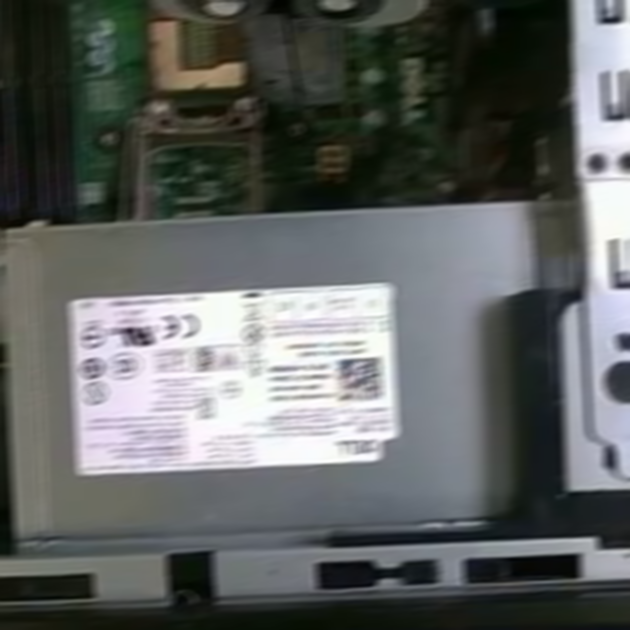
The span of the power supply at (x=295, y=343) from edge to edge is 7.7 cm.
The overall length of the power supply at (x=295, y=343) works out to 12.1 cm.
